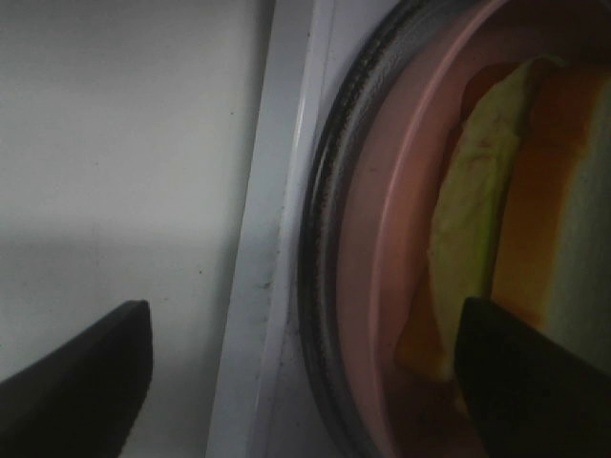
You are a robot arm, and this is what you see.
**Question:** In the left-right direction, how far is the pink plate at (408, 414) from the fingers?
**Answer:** About 4.0cm right, I think.

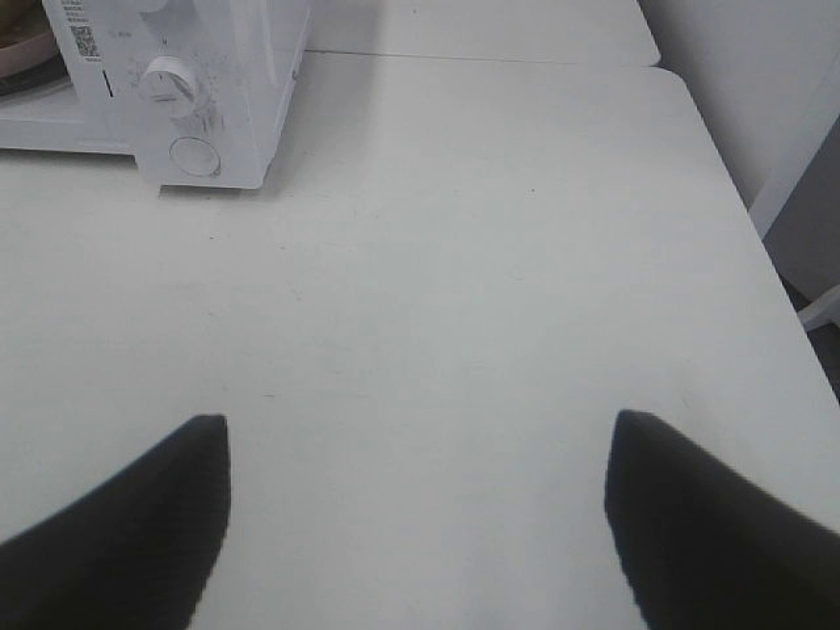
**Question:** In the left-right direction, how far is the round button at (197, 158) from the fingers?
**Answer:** About 15.9cm left, I think.

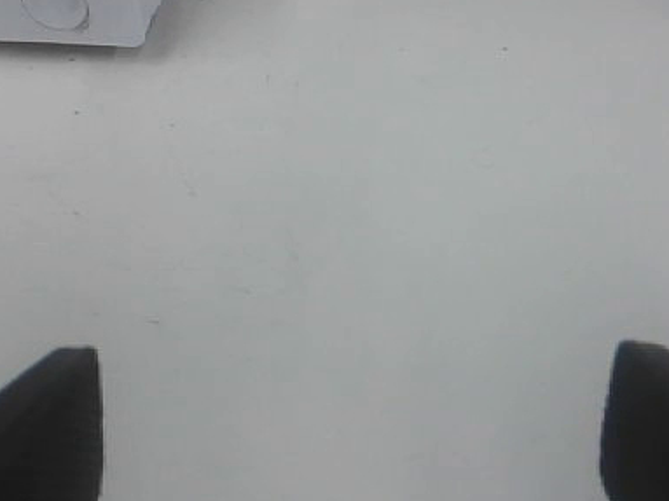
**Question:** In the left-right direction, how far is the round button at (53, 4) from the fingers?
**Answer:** About 16.2cm left, I think.

